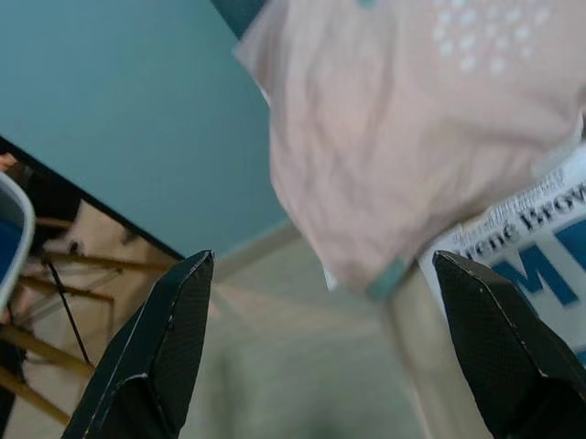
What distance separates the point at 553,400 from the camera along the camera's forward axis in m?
0.07

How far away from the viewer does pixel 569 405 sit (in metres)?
0.07

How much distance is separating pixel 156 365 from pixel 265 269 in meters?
0.85

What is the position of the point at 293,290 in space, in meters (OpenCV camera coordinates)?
(0.000, 0.176, 0.863)

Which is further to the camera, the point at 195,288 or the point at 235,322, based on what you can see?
the point at 235,322

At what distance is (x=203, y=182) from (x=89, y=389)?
33.67 inches

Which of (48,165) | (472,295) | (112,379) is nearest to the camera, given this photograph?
(112,379)

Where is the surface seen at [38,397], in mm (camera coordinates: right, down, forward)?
(-503, 361, 729)

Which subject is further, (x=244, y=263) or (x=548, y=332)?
(x=244, y=263)

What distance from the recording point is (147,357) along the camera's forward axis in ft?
0.23

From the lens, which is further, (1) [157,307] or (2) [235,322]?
(2) [235,322]

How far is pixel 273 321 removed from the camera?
85.5 cm

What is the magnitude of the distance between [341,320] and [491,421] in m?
0.76

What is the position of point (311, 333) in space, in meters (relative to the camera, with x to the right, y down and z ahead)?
(0.041, 0.265, 0.829)

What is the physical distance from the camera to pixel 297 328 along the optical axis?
837mm

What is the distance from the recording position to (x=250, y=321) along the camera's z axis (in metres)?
0.87

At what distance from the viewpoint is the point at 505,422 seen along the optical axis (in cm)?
7.8

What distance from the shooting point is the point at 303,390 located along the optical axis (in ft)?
2.67

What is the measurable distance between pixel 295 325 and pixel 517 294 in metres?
0.79

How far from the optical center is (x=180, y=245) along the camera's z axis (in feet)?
3.37

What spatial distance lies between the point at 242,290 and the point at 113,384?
2.844 feet

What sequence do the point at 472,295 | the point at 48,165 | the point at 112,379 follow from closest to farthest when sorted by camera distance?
the point at 112,379 → the point at 472,295 → the point at 48,165
